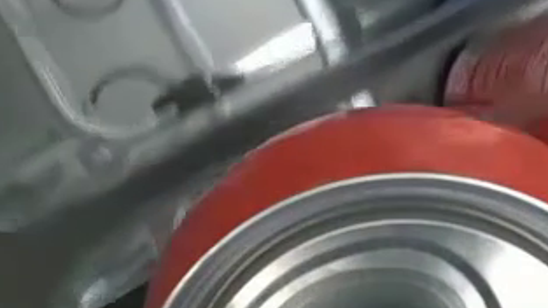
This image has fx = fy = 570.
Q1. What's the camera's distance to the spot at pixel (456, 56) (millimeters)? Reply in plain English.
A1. The distance between the lens and the spot at pixel (456, 56) is 250 millimetres.

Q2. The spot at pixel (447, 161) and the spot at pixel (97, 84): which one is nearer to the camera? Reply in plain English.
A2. Of the spot at pixel (447, 161) and the spot at pixel (97, 84), the camera is closer to the spot at pixel (447, 161).

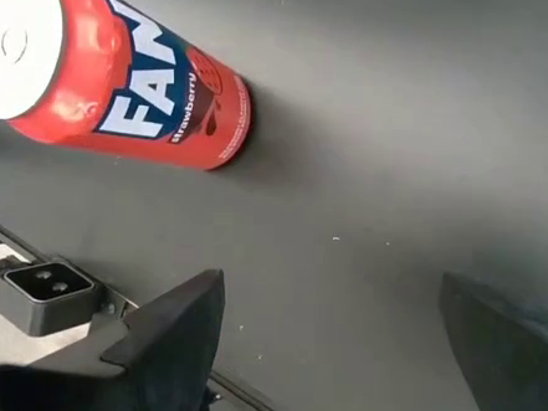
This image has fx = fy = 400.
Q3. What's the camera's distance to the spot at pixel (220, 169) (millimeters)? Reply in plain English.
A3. The distance between the lens and the spot at pixel (220, 169) is 261 millimetres.

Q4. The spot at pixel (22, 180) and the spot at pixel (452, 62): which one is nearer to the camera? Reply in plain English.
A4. Of the spot at pixel (22, 180) and the spot at pixel (452, 62), the camera is closer to the spot at pixel (452, 62).

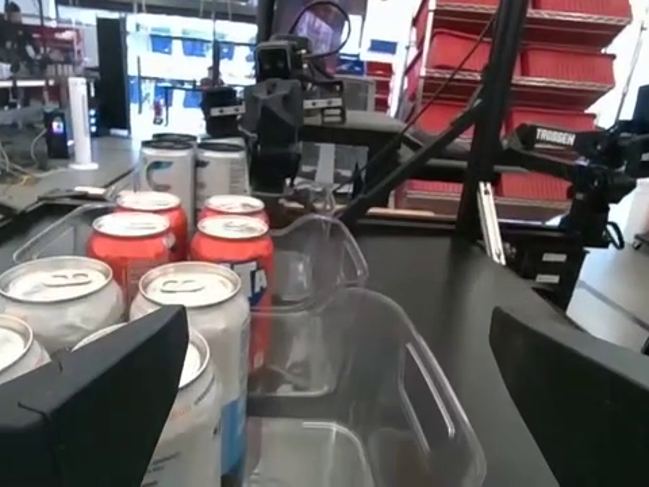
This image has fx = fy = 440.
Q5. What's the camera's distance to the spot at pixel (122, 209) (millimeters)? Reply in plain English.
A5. The distance between the lens and the spot at pixel (122, 209) is 354 millimetres.

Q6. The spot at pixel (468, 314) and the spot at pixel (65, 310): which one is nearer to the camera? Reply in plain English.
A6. Of the spot at pixel (468, 314) and the spot at pixel (65, 310), the camera is closer to the spot at pixel (65, 310).

